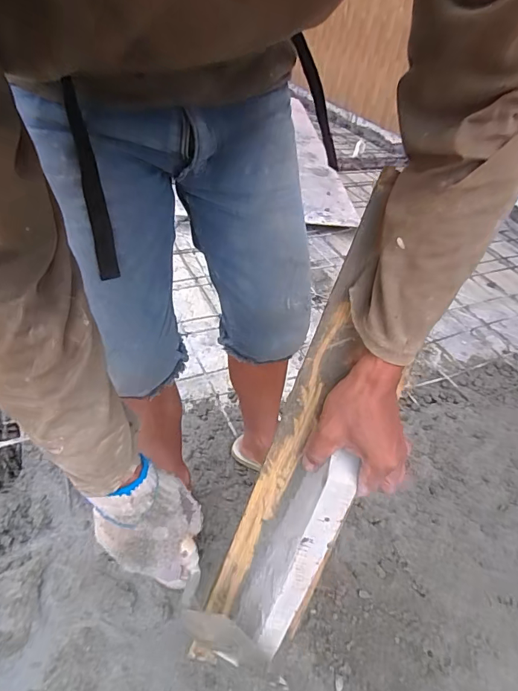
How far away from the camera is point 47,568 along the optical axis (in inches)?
31.20

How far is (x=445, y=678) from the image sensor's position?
0.72 m

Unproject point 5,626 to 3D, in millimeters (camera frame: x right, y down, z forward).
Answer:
(-432, 477, 711)

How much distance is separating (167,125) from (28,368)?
0.29 m

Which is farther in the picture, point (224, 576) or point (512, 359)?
point (512, 359)

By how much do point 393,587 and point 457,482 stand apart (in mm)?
360

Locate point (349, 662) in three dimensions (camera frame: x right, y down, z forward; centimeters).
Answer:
(15.5, 54.5, 72.0)

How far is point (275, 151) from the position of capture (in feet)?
1.73

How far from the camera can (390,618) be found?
0.79 m

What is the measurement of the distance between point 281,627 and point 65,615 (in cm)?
51.8

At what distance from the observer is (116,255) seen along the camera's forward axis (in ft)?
1.66

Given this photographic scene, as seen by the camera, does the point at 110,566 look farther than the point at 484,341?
No

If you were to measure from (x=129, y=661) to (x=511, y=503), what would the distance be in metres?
0.91

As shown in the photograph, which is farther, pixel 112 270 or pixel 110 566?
pixel 110 566

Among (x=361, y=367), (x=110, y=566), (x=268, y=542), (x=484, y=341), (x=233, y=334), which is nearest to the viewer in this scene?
(x=361, y=367)

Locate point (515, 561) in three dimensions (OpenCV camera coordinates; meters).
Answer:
(0.553, 0.466, 0.903)

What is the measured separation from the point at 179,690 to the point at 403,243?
76.1 cm

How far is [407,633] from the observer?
2.522ft

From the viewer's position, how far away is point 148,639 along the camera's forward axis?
2.367ft

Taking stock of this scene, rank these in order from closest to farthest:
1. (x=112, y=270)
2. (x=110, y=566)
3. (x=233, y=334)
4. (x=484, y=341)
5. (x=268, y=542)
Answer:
(x=268, y=542) < (x=112, y=270) < (x=233, y=334) < (x=110, y=566) < (x=484, y=341)

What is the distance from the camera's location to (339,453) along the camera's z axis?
0.40 m

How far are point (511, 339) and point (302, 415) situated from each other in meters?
1.55

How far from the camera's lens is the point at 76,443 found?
34.8cm
